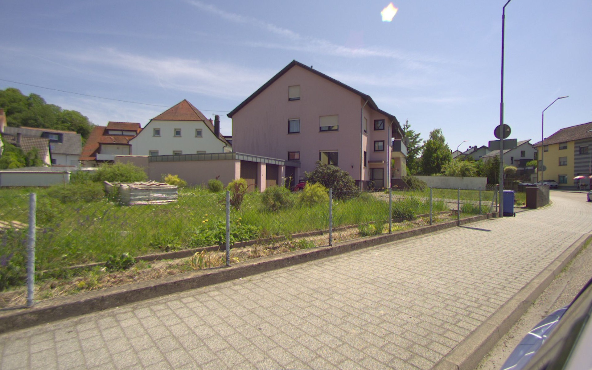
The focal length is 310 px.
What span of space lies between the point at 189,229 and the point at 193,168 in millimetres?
14339

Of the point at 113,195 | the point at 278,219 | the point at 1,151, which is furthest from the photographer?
the point at 1,151

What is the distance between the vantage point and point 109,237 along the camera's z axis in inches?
212

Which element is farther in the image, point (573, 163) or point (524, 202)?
point (573, 163)

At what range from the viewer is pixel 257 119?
94.4 feet

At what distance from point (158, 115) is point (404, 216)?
43677mm

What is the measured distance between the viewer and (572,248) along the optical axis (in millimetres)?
6595

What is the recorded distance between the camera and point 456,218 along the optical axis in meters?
9.73

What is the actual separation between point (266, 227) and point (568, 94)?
3657 cm

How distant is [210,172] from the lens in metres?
18.9

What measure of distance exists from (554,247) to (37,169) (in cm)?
4643

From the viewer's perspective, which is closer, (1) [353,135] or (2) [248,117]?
(1) [353,135]

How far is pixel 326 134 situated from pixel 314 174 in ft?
44.4

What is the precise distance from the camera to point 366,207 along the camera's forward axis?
9.92m

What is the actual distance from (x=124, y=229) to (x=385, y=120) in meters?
26.1

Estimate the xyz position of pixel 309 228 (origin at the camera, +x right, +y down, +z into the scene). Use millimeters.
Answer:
(423, 1089, 7455)

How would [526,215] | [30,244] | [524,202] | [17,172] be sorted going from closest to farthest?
[30,244]
[526,215]
[524,202]
[17,172]

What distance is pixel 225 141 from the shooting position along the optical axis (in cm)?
5572

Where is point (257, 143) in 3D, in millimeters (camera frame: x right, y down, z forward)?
(-3246, -3461, 28761)

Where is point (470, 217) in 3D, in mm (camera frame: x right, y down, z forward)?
(5906, 1139, 10111)

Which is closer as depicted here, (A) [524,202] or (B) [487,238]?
(B) [487,238]

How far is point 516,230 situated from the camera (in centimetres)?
882

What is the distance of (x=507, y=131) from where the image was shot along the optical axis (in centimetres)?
1222
